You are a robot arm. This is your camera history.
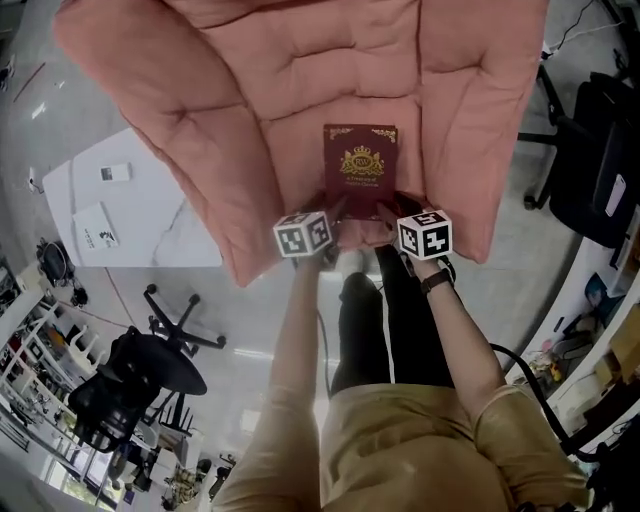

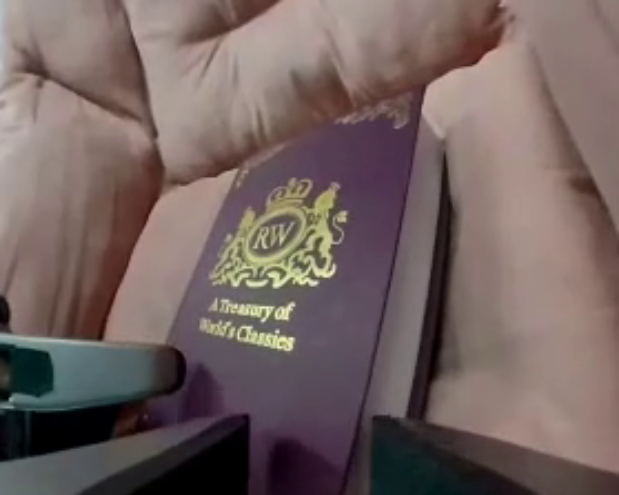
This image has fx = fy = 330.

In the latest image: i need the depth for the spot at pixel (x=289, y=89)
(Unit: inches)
10 in
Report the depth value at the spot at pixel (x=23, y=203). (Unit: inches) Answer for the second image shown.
10 in
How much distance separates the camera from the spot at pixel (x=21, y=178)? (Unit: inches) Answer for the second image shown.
10 in
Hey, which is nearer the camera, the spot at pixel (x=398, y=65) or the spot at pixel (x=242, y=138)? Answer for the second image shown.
the spot at pixel (x=398, y=65)
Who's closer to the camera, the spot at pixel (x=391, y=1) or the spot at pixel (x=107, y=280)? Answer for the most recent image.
the spot at pixel (x=391, y=1)
